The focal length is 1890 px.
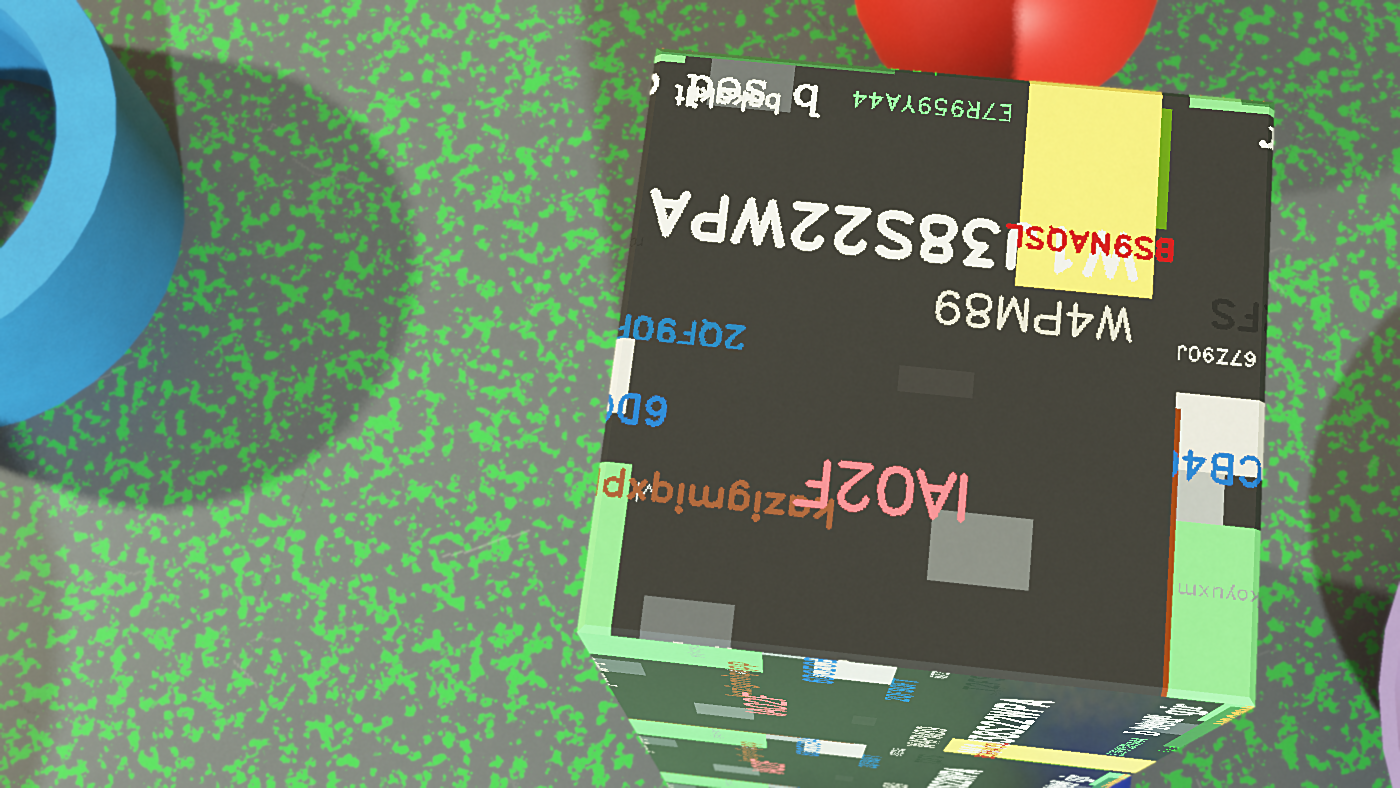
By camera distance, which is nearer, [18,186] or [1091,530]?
[1091,530]

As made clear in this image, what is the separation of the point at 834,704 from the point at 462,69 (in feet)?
0.830

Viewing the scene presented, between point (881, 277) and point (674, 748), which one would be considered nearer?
point (881, 277)

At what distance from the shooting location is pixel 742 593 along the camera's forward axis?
204 millimetres

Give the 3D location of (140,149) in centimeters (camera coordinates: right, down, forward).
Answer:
(-12.1, -5.3, 41.1)

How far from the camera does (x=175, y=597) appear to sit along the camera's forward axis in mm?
414

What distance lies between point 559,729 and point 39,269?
143 mm

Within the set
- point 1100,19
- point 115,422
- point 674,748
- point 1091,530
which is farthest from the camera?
point 115,422

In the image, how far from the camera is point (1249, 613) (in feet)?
0.661

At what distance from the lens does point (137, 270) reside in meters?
0.417

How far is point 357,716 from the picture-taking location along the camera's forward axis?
405mm

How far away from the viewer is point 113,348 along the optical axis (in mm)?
425

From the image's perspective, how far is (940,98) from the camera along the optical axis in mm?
220

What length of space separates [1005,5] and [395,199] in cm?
14.7

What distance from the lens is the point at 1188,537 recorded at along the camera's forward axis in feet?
0.670

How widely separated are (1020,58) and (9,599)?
0.247 m

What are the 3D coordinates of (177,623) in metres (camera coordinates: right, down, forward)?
(-0.114, 0.050, 0.412)
